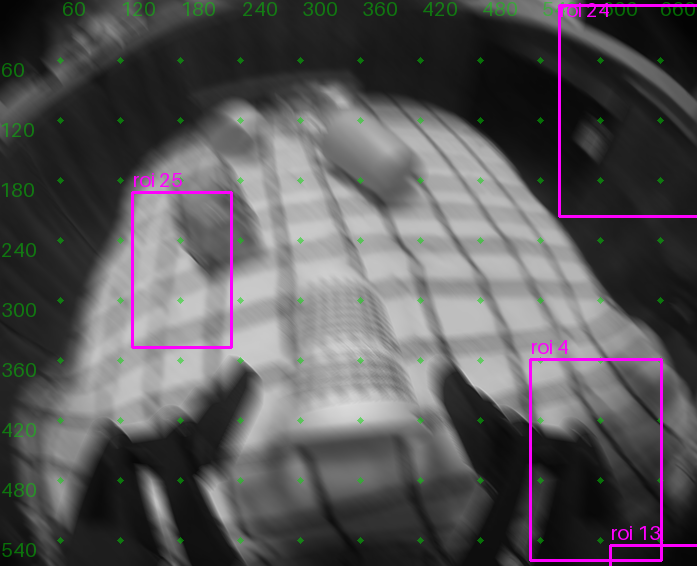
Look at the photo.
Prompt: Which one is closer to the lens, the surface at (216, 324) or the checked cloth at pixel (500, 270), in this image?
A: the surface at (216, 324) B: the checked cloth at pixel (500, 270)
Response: A: the surface at (216, 324)

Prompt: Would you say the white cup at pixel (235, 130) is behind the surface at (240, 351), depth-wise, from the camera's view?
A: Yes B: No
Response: A: Yes

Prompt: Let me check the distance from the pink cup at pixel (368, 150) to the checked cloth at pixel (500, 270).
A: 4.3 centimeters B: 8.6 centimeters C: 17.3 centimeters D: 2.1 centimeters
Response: C: 17.3 centimeters

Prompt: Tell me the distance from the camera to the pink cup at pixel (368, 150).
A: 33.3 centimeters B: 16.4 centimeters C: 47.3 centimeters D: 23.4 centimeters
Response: D: 23.4 centimeters

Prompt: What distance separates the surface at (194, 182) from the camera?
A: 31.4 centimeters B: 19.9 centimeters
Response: B: 19.9 centimeters

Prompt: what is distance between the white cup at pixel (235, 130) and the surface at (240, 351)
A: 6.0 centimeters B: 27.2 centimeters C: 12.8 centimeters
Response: B: 27.2 centimeters

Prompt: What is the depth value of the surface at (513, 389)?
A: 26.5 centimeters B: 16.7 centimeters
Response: B: 16.7 centimeters

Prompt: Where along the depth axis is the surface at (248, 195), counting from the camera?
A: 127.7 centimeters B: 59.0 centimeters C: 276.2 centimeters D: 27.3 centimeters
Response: D: 27.3 centimeters

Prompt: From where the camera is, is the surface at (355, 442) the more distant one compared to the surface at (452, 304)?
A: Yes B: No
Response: B: No

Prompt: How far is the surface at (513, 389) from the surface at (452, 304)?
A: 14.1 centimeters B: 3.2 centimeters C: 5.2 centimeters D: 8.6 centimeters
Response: D: 8.6 centimeters

